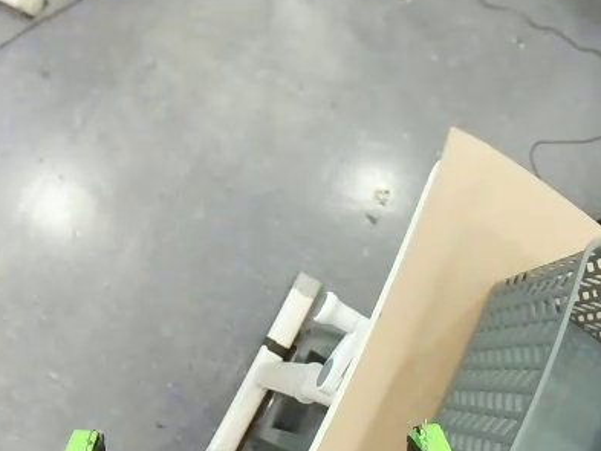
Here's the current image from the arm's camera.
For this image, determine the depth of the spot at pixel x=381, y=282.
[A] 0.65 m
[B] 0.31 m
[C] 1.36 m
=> [C] 1.36 m
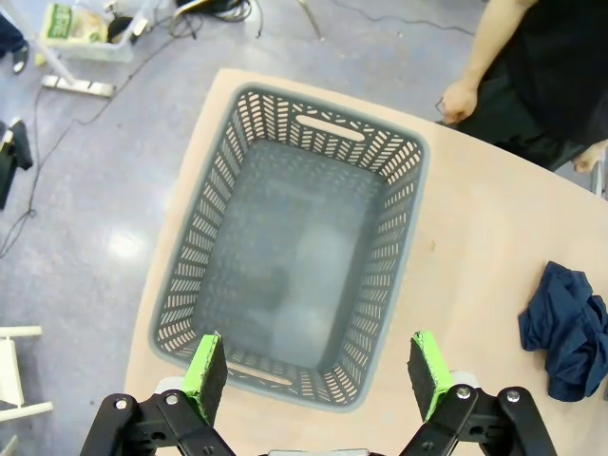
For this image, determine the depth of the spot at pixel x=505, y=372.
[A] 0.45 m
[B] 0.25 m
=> [A] 0.45 m
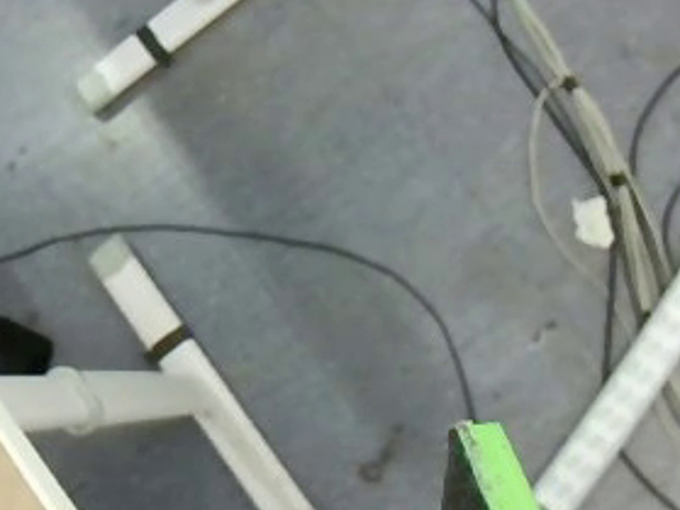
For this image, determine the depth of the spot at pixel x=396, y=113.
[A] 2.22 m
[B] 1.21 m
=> [B] 1.21 m
